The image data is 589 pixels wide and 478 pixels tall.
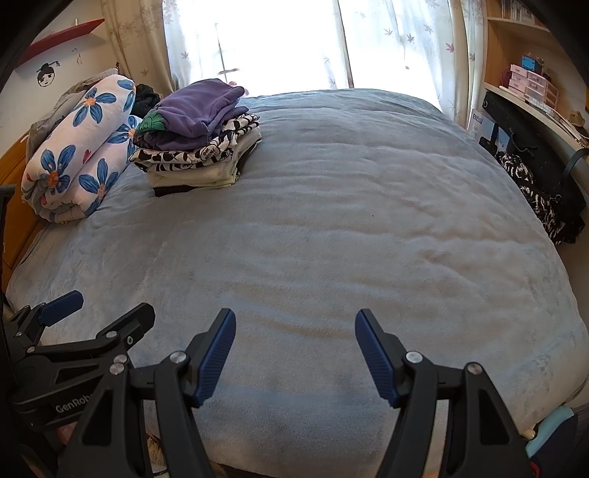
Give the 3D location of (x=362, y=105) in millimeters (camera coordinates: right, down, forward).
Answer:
(290, -640, 790)

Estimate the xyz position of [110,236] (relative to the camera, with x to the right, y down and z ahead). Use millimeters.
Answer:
(-497, -43, 453)

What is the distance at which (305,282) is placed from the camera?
1.053 feet

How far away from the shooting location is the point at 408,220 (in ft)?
1.267

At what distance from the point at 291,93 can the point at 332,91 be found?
0.227 metres

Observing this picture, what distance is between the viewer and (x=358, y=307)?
28.9 centimetres

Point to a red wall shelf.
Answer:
[63, 36]

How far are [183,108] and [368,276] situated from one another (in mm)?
557

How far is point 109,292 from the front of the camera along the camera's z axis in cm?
33.5

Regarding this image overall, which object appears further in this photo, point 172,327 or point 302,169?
point 302,169

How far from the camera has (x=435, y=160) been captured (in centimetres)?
51.4

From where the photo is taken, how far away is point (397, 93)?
0.910 meters

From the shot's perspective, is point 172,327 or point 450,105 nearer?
point 172,327

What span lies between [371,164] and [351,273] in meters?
0.326

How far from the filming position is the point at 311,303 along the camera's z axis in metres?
0.299

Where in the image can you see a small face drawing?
(47, 75)

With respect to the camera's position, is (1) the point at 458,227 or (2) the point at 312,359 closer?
(2) the point at 312,359

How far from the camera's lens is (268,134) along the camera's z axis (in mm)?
659

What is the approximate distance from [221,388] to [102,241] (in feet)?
1.739
